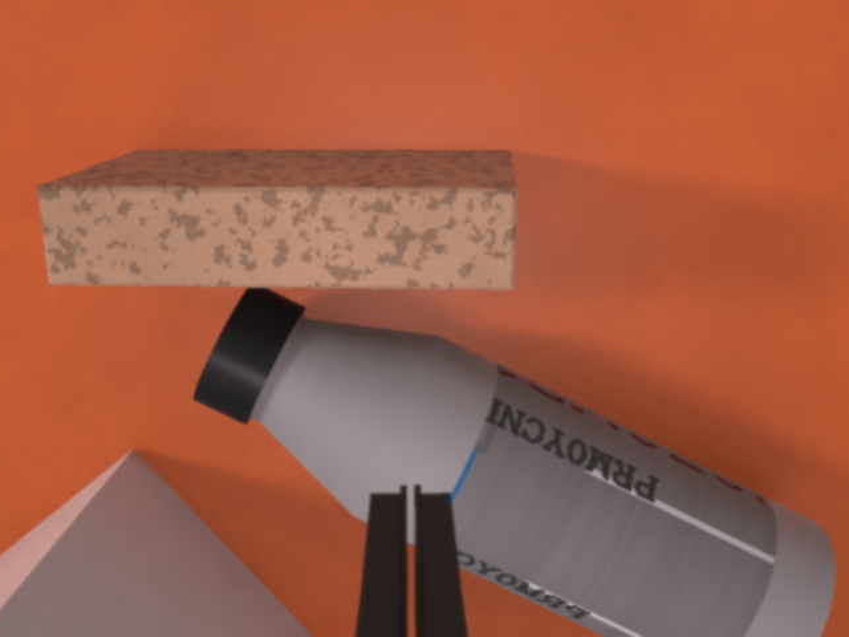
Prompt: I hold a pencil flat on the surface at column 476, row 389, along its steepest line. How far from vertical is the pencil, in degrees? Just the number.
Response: 28

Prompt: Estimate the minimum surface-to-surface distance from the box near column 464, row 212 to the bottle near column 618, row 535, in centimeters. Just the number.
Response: 0.8

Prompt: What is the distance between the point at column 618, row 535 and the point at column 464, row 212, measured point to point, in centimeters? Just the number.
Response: 7.9

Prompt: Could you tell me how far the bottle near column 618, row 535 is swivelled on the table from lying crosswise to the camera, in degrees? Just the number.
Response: 27

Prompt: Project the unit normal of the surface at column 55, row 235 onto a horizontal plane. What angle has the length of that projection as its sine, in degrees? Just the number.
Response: 0

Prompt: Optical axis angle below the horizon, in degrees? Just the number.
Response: 73

